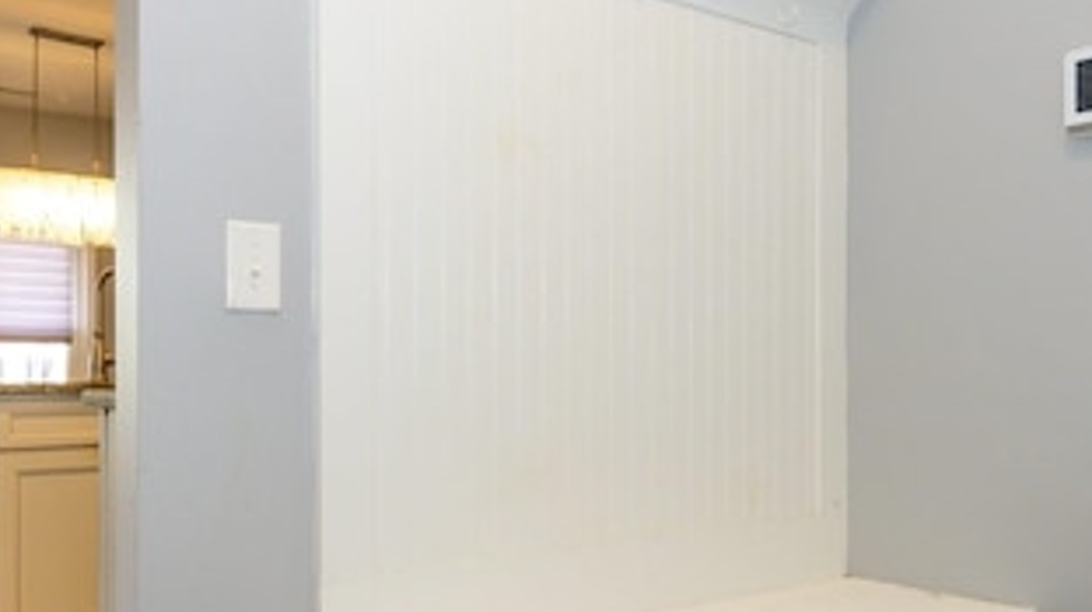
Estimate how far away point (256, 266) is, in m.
1.55
